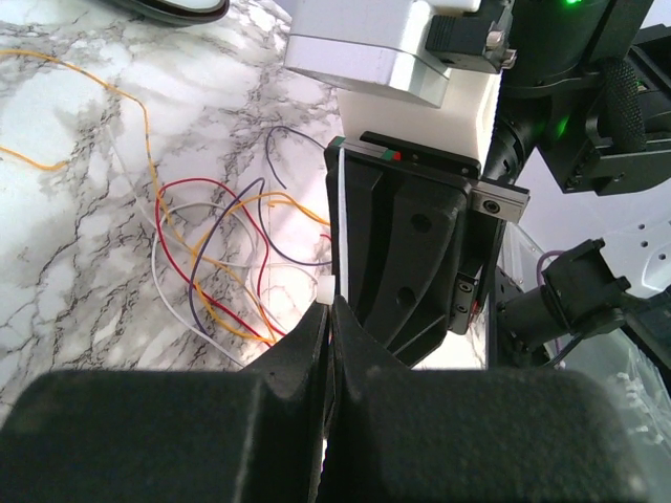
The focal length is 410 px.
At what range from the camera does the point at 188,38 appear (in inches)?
15.85

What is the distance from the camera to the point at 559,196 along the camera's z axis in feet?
2.358

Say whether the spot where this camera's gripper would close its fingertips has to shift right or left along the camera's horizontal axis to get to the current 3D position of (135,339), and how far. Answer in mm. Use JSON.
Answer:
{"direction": "left", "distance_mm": 103}

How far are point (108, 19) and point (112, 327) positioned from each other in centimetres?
27.7

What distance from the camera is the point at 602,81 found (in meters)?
0.177

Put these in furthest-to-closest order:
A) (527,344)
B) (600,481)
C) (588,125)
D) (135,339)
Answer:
(527,344) > (135,339) > (588,125) > (600,481)

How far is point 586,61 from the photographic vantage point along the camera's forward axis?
166 millimetres

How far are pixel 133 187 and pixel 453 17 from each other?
0.778 ft

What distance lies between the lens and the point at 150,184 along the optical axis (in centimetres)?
28.3

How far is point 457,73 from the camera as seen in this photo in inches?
4.84

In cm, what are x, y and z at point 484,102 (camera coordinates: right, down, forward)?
(4.7, -4.8, 12.9)

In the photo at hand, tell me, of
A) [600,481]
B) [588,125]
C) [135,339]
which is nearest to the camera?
[600,481]

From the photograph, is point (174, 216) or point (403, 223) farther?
point (174, 216)

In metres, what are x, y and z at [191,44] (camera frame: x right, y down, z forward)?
(-0.141, -0.205, 0.400)

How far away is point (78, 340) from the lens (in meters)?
0.205

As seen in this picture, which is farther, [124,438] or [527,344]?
[527,344]

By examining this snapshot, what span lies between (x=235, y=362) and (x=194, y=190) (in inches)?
5.24

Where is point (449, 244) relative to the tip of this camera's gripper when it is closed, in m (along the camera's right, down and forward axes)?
(0.050, -0.021, 0.007)

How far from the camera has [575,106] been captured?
194mm

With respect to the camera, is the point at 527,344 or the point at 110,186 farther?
the point at 527,344

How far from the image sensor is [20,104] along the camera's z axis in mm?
253

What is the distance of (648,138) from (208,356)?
0.264 m

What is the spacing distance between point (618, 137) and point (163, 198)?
27.0 cm

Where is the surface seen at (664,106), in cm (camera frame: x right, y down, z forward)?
(16.5, -7.4, 20.4)

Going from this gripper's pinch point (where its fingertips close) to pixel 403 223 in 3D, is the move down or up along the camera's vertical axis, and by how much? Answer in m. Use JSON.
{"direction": "up", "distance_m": 0.029}

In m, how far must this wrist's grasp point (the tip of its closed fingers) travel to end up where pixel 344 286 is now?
0.026

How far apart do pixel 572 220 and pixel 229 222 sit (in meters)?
0.664
